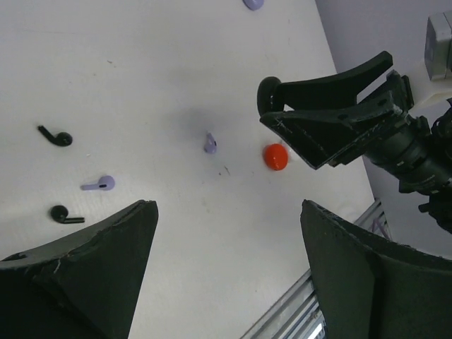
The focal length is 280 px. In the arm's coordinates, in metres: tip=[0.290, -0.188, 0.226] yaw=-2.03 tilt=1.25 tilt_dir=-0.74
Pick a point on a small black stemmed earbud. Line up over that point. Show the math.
Small black stemmed earbud: at (63, 139)
Spot straight below the gripper: (106, 226)
Gap right in the picture ≈ -0.056 m
Gap up in the picture ≈ 0.084 m
Picture right, in the arm's axes = (cos(yaw), sin(yaw)) = (cos(-2.03), sin(-2.03)) = (-0.443, -0.896)
Picture up, in the arm's axes = (-sin(yaw), cos(yaw)) = (0.896, -0.443)
Move = gap right * picture right + gap up * picture up = -0.056 * (-0.443, -0.896) + 0.084 * (0.896, -0.443) = (0.100, 0.013) m
Target = tip + move = (0.290, -0.188) + (0.100, 0.013) = (0.390, -0.175) m
Length of the move = sqrt(0.100^2 + 0.013^2) = 0.101 m
Lined up to begin with (within 0.02 m)? 0.101 >= 0.02, so no
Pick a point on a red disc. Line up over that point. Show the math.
Red disc: at (275, 153)
Spot straight below the gripper: (106, 226)
Gap right in the picture ≈ 0.265 m
Gap up in the picture ≈ 0.141 m
Picture right, in the arm's axes = (cos(yaw), sin(yaw)) = (cos(-2.03), sin(-2.03)) = (-0.443, -0.896)
Picture up, in the arm's axes = (-sin(yaw), cos(yaw)) = (0.896, -0.443)
Move = gap right * picture right + gap up * picture up = 0.265 * (-0.443, -0.896) + 0.141 * (0.896, -0.443) = (0.009, -0.300) m
Target = tip + move = (0.290, -0.188) + (0.009, -0.300) = (0.299, -0.488) m
Length of the move = sqrt(0.009^2 + (-0.300)^2) = 0.300 m
Lined up to begin with (within 0.02 m)? 0.300 >= 0.02, so no
